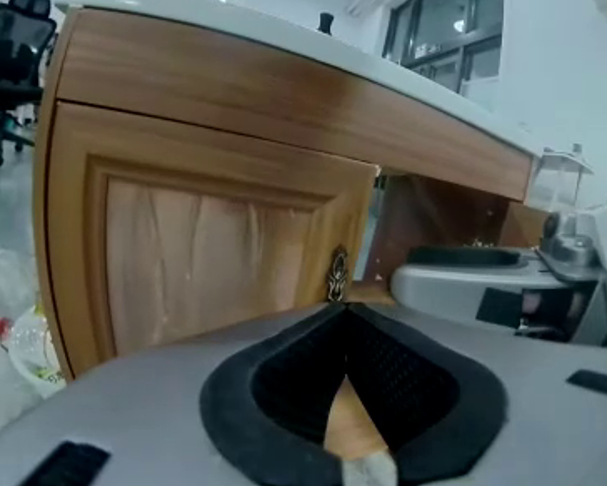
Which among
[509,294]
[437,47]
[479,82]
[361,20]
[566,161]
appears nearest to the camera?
[509,294]

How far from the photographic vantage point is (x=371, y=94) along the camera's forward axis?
0.18 m

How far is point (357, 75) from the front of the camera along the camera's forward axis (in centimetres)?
17.6

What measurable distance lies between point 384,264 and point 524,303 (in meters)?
0.54

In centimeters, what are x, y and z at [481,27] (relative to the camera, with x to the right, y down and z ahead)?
(251.9, -298.8, 217.0)

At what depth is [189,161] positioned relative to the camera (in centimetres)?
17.6

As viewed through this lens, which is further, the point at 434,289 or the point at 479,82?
the point at 479,82

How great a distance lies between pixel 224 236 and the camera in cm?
20.9

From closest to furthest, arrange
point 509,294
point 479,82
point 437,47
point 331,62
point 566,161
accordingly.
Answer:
1. point 509,294
2. point 331,62
3. point 566,161
4. point 479,82
5. point 437,47

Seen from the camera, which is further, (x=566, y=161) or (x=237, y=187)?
(x=566, y=161)

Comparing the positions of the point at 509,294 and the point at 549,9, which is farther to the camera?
the point at 549,9

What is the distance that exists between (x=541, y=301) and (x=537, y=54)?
3.15 meters

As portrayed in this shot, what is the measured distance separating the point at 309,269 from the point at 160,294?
13.2cm

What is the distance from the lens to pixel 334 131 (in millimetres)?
191

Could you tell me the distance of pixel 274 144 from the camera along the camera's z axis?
0.19m

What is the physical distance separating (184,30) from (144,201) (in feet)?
0.43

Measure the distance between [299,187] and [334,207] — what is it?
1.43 inches

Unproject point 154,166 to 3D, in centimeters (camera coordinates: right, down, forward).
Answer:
(-11.3, -5.2, 17.2)

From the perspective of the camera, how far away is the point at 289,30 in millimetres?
149

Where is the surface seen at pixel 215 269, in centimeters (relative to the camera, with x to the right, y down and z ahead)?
(-7.4, 2.4, 21.8)

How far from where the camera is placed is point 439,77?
10.211ft

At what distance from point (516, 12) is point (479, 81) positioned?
1064 millimetres

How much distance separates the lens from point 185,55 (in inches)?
5.66
